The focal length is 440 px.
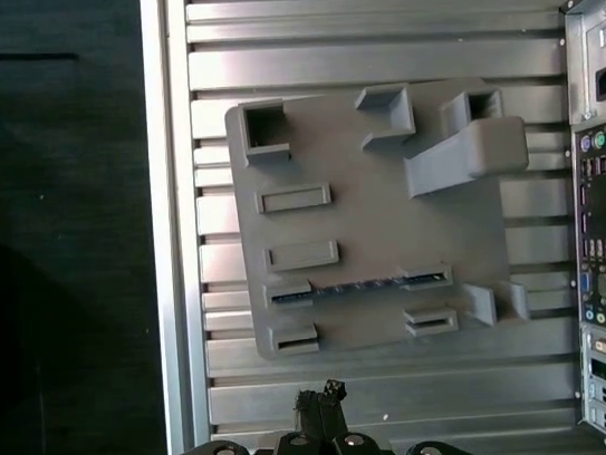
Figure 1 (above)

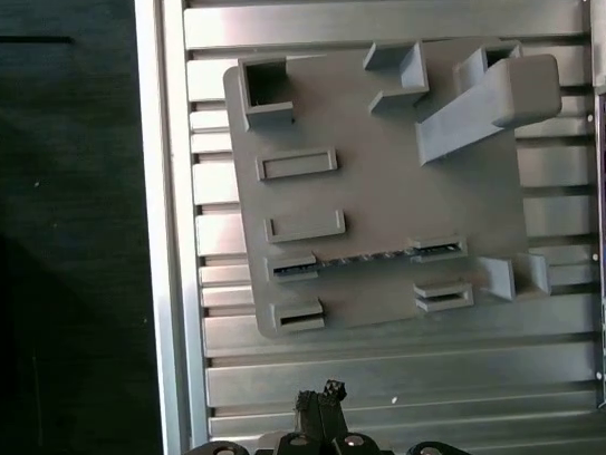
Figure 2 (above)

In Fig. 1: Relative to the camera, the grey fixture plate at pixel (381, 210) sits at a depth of 0.364 m.
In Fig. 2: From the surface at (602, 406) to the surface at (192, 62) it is 0.421 m.
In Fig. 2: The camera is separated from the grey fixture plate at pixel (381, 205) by 0.341 m.
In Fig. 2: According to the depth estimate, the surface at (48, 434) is 1.149 m from the camera.
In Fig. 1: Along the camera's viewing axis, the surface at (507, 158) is 0.228 m out.
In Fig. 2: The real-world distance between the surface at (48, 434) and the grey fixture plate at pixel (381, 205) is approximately 1.242 m.
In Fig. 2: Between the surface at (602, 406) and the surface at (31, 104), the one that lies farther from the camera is the surface at (31, 104).
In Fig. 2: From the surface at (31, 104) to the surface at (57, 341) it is 0.637 m.
